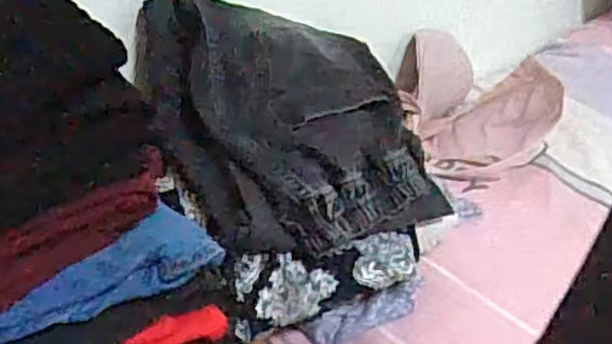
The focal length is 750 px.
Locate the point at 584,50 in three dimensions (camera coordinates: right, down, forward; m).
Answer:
(0.429, -0.187, 1.163)

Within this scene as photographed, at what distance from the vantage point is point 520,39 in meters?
1.19

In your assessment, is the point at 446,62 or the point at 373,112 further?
the point at 446,62

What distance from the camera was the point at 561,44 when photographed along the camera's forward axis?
1169 mm

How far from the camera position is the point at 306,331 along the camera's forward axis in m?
0.76

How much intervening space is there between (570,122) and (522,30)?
0.804ft

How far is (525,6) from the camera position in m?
1.19

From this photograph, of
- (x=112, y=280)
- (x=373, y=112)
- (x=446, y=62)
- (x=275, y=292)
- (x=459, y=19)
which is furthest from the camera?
(x=459, y=19)

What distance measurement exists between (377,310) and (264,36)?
0.32 metres

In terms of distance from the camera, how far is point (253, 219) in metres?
0.70

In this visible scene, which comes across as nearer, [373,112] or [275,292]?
[275,292]

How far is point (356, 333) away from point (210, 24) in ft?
1.16

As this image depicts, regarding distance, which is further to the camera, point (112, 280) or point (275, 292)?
point (275, 292)

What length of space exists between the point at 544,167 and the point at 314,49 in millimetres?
337

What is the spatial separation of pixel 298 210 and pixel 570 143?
453 millimetres

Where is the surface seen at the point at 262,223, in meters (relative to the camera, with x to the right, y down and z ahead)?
(-0.041, 0.048, 0.700)

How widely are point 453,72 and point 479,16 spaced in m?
0.21

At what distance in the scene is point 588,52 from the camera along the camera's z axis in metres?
1.16

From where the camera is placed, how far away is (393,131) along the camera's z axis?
0.77 meters

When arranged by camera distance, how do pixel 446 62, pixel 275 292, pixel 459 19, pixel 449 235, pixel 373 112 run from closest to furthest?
1. pixel 275 292
2. pixel 373 112
3. pixel 449 235
4. pixel 446 62
5. pixel 459 19

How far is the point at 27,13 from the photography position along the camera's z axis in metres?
0.53

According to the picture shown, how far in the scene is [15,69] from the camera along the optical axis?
0.52m

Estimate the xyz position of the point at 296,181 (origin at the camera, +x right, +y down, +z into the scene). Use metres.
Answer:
(-0.009, 0.009, 0.707)
